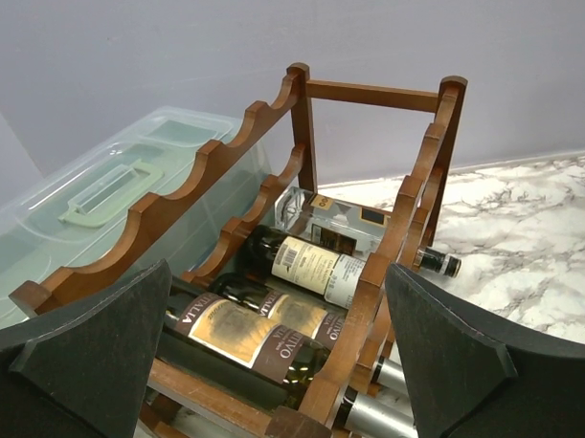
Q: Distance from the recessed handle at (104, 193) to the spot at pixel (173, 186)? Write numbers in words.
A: eight centimetres
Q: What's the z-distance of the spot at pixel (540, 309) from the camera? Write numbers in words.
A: fifty centimetres
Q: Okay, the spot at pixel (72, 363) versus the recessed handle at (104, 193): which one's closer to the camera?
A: the spot at pixel (72, 363)
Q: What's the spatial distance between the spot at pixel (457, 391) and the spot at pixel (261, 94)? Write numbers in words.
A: sixty-one centimetres
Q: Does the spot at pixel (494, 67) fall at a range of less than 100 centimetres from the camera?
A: yes
